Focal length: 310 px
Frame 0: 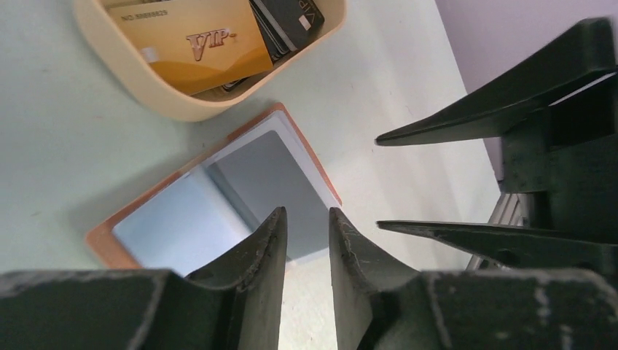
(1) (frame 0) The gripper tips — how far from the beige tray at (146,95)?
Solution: 4.2 inches
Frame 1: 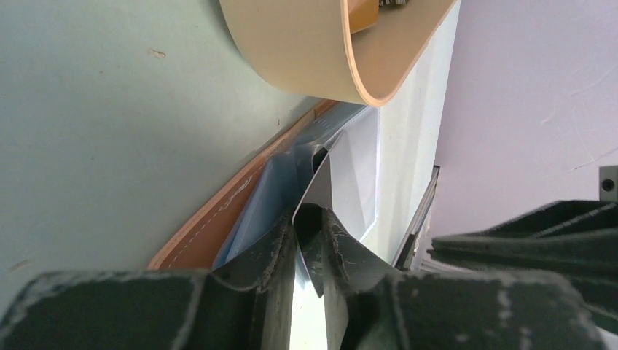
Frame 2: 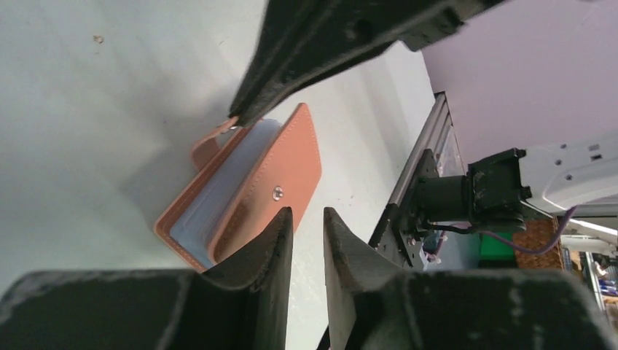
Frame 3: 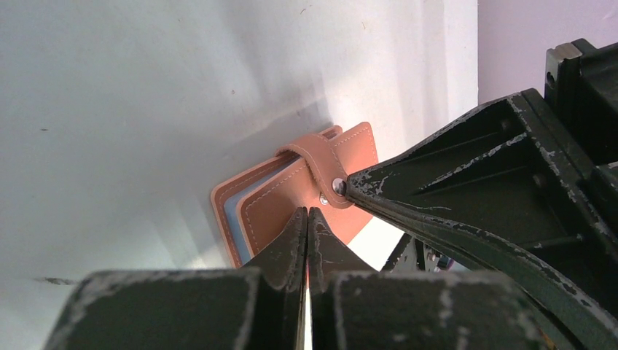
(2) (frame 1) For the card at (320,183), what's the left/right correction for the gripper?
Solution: right 0.2 inches
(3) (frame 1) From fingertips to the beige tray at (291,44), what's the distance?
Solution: 3.4 inches
